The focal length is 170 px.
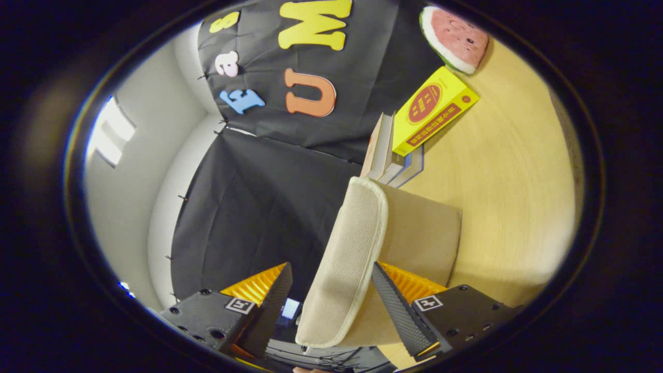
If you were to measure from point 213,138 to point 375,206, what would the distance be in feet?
6.597

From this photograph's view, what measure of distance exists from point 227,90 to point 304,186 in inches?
40.12

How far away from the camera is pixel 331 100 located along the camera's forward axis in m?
0.725

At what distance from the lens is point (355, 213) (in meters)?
0.151

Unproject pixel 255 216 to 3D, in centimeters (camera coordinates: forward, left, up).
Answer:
(103.7, 55.6, -21.0)

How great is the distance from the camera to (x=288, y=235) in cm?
101.3

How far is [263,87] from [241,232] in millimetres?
1094

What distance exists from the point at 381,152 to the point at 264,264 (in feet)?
3.487

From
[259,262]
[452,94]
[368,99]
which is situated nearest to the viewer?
[452,94]

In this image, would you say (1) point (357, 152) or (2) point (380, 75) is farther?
(1) point (357, 152)

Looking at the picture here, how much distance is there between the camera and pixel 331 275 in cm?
12.8

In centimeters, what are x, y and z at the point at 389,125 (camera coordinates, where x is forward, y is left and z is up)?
(51.7, -18.2, 25.2)

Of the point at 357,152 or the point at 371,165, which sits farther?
the point at 357,152

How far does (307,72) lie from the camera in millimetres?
591

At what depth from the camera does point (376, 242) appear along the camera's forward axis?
0.460 ft

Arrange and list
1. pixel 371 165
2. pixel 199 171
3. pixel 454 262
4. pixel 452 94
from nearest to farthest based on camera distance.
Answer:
pixel 454 262 → pixel 452 94 → pixel 371 165 → pixel 199 171

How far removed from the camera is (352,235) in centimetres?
14.2

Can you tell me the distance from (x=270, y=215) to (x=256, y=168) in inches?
16.10

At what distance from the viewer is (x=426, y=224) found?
17.3cm

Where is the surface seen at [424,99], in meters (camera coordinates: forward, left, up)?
(0.314, -0.222, 0.260)

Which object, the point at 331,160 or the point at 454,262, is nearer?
the point at 454,262

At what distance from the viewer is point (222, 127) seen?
123.4 cm

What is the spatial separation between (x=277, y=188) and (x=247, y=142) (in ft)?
1.796
